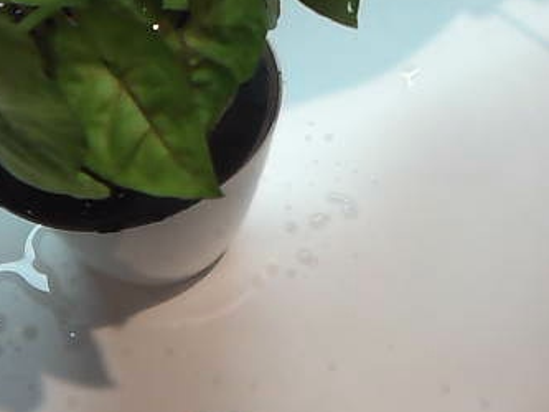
I'm wondering how far pixel 380,43 is from pixel 101,137.
(A) 32.8 centimeters (B) 20.7 centimeters
(A)
Measure how far pixel 282,355 and pixel 447,43 are from each other.
(A) 91.1 centimeters (B) 58.9 centimeters (C) 24.6 centimeters (D) 38.1 centimeters
(C)
Next, the distance between pixel 101,159 and pixel 124,239.
(A) 9.3 centimeters (B) 15.1 centimeters (C) 3.5 centimeters (D) 5.8 centimeters
(A)
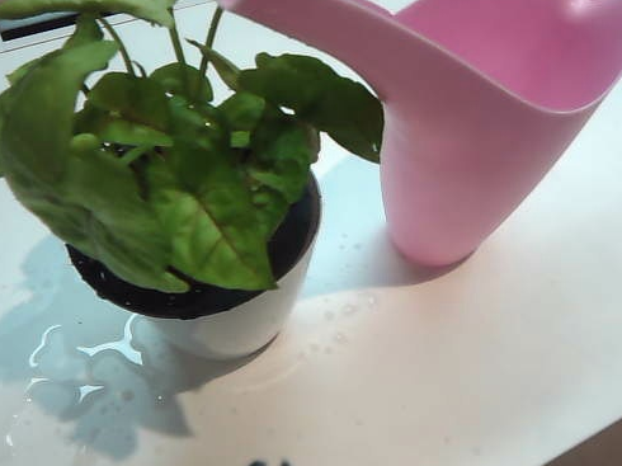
I'm wondering how far pixel 372,283 is from pixel 249,46.
(A) 16.1 centimeters (B) 30.1 centimeters
(B)
Measure how far pixel 142,375 and pixel 518,433 are from each other.
(A) 26.2 centimeters (B) 44.3 centimeters
(A)
Next, the distance between pixel 423,114 and pixel 92,8.
(A) 8.9 centimeters (B) 24.4 centimeters (C) 5.4 centimeters (D) 14.7 centimeters
(D)
